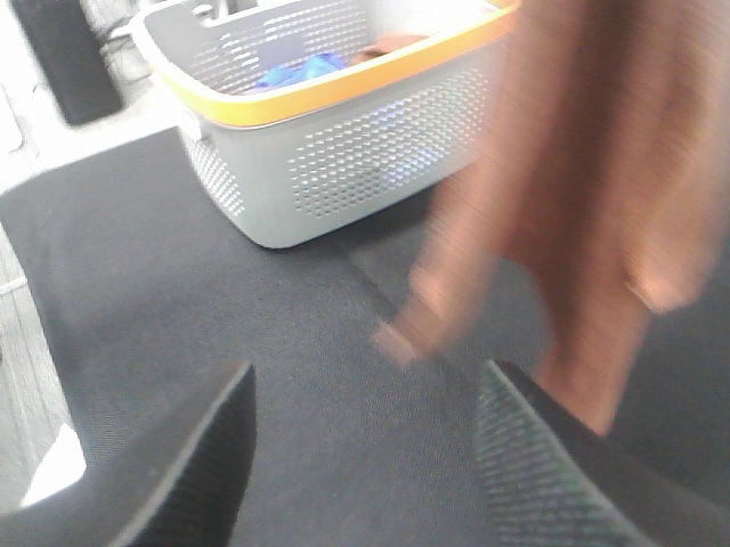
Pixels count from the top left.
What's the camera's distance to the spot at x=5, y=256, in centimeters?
roughly 67.9 cm
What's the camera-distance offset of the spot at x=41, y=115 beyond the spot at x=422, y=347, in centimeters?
roughly 228.5 cm
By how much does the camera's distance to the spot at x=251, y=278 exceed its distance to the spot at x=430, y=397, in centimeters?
roughly 11.2 cm
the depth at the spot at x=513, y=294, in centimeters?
roughly 58.3 cm
